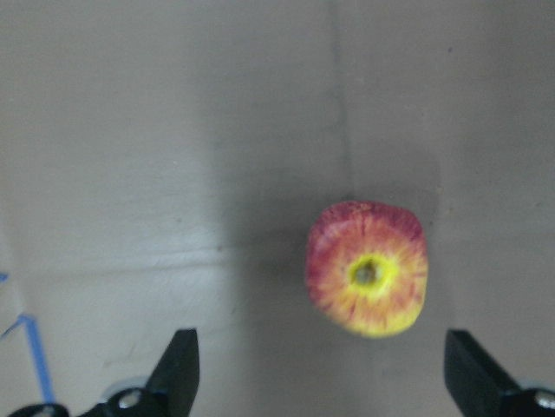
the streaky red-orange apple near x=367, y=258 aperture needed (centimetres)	4.8
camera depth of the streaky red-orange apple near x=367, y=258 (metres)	0.156
